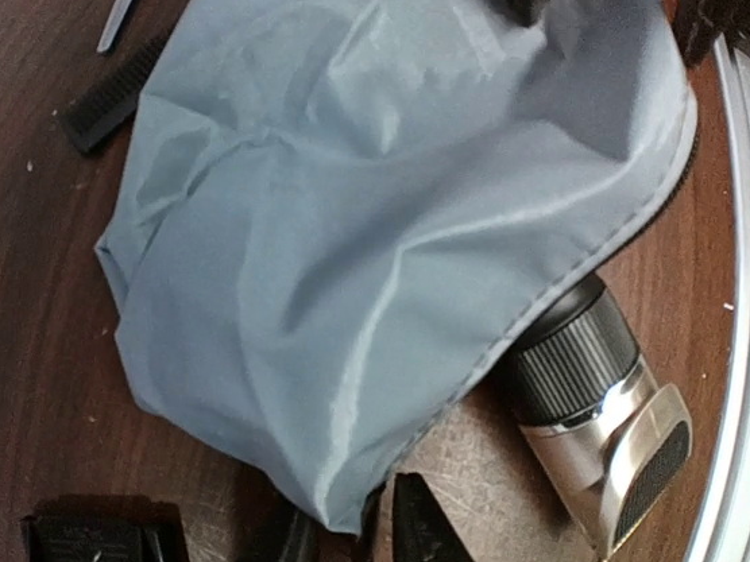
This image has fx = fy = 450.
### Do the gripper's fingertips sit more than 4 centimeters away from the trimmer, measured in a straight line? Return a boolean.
True

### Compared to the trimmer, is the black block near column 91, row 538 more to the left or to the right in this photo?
Left.

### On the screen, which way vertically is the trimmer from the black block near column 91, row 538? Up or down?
Up.

